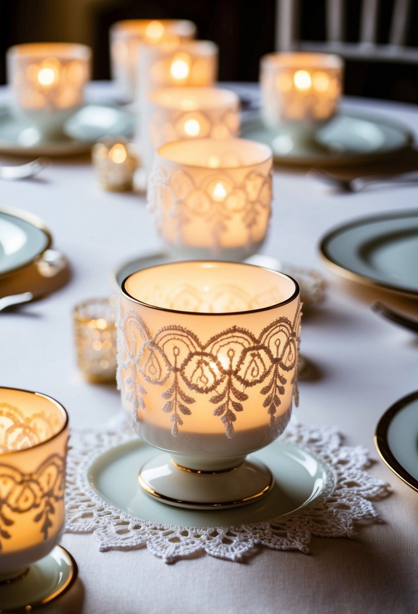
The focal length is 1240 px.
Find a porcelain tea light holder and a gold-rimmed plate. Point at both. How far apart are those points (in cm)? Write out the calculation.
Porcelain tea light holder: at (207, 375), depth ≈ 64.3 cm
Gold-rimmed plate: at (334, 140), depth ≈ 138.3 cm
Offset in the image plane ≈ 26.1 cm
Depth offset = 138.3 − 64.3 = 74.0 cm
Total distance = √(offset in the image plane² + depth offset²) = √(26.1² + 74.0²) = 78.5 cm
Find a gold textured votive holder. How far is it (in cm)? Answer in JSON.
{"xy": [96, 338], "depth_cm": 81.3}
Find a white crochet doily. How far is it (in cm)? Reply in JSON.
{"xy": [237, 539], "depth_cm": 63.9}
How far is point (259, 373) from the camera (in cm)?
65.1
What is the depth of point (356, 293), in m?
0.96
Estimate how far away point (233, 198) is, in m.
0.88
